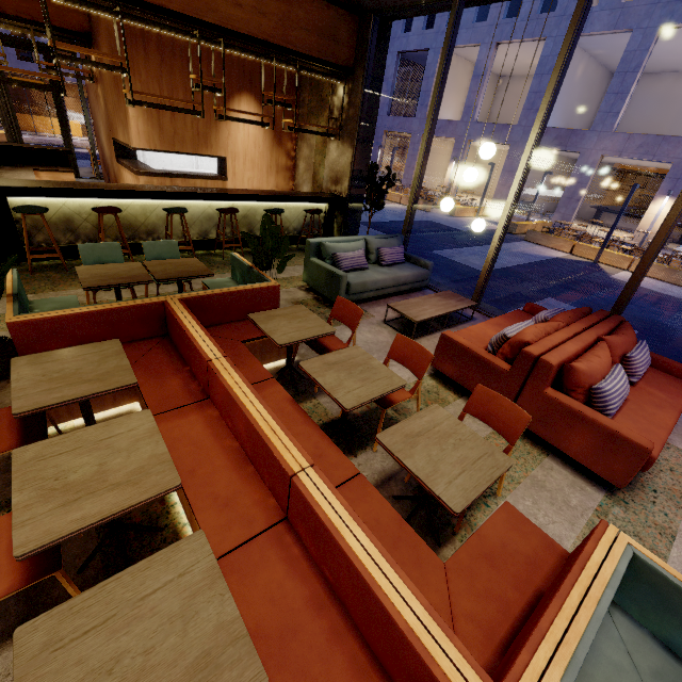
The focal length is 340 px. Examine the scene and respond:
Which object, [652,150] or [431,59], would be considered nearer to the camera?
[652,150]

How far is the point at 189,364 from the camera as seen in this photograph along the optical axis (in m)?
3.03

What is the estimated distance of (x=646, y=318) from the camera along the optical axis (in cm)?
858

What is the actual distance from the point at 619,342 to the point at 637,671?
10.7 ft

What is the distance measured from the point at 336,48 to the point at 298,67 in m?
0.94

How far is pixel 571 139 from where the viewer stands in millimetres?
18297

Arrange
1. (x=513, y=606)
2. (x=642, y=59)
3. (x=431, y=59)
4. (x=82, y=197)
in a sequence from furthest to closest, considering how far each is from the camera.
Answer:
1. (x=431, y=59)
2. (x=642, y=59)
3. (x=82, y=197)
4. (x=513, y=606)

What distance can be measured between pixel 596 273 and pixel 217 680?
584 inches

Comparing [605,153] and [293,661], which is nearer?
[293,661]

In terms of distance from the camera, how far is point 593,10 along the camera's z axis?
651 inches

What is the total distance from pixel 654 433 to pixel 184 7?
8239 mm

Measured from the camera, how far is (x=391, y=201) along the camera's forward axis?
2092cm

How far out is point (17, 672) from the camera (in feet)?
3.56

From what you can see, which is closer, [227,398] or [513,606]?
[513,606]

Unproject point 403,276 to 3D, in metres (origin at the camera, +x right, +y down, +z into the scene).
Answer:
(1.12, -1.16, 6.15)

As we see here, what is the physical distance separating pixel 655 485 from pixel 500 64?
1214 inches

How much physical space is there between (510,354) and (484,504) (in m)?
1.61

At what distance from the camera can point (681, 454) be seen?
3631 millimetres

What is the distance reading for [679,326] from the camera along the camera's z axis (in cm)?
837

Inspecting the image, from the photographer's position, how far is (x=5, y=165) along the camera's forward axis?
26.2 ft

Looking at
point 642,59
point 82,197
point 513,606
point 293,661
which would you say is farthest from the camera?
point 642,59

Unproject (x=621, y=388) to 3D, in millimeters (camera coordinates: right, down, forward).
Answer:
(2663, 450, 3234)

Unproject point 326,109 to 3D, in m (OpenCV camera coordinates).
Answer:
(-0.35, -5.56, 8.18)
